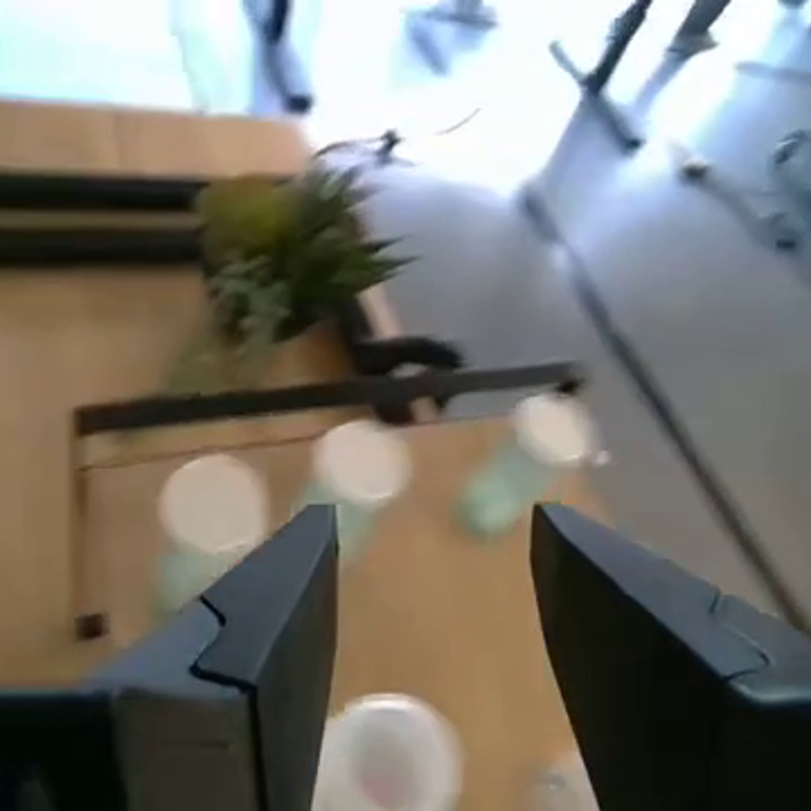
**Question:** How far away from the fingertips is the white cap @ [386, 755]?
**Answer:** roughly 92 mm

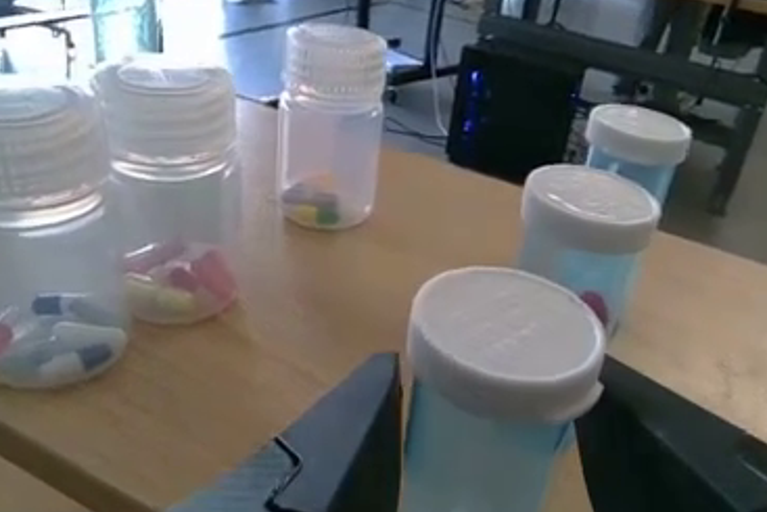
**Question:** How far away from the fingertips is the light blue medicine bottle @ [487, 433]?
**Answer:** roughly 26 mm

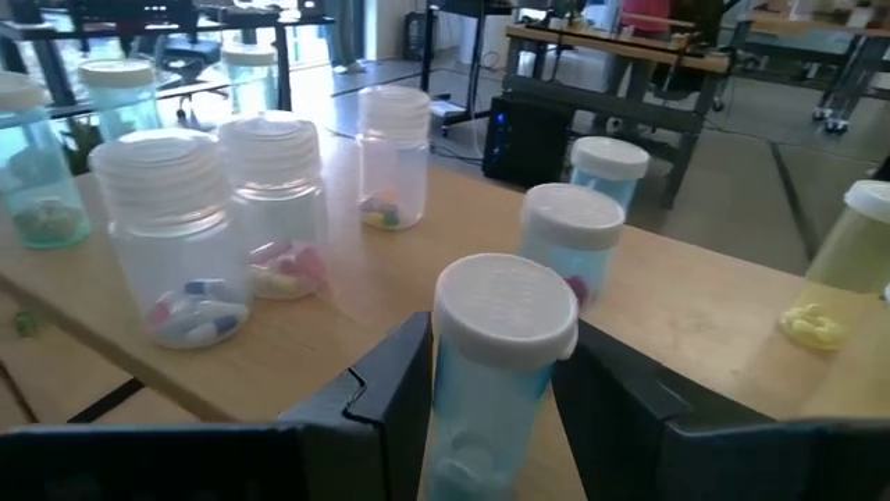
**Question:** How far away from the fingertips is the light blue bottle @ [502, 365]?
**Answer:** roughly 32 mm

